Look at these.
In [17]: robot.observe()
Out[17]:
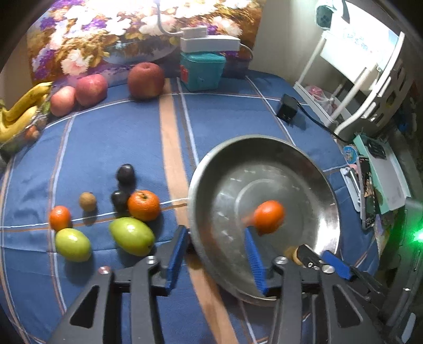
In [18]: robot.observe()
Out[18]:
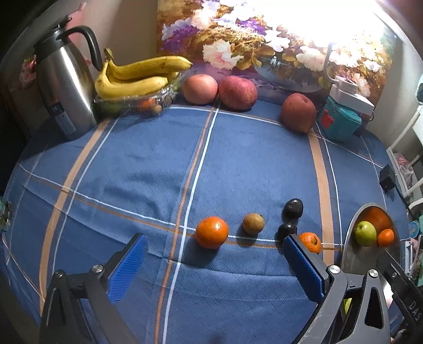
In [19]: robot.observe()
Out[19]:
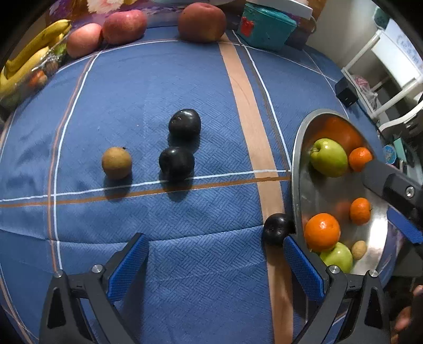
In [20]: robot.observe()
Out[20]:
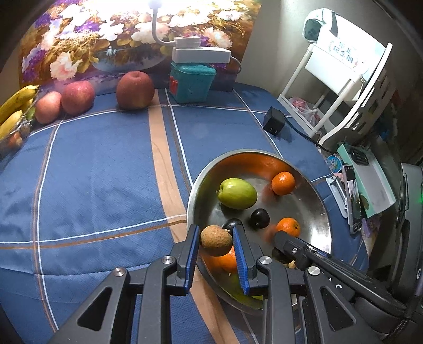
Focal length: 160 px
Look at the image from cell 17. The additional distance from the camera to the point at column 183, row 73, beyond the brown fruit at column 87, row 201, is 13.4 centimeters.
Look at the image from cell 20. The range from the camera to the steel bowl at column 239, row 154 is 23.1 centimeters.
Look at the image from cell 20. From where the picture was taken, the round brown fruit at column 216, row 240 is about 11.2 centimeters away.
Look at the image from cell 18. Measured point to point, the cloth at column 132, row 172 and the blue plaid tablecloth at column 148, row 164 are 2.8 centimeters apart.
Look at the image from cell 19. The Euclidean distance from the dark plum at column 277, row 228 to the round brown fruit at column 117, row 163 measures 13.0 centimeters.
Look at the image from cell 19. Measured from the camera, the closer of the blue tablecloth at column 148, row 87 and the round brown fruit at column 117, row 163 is the round brown fruit.
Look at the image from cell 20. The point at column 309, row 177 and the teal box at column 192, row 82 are 31.7 centimeters apart.
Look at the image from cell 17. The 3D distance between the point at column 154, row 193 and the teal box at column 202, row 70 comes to 25.3 centimeters.
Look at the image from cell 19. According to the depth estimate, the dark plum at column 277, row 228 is 11.6 centimeters from the camera.
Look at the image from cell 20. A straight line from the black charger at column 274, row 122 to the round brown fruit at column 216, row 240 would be 30.8 centimeters long.
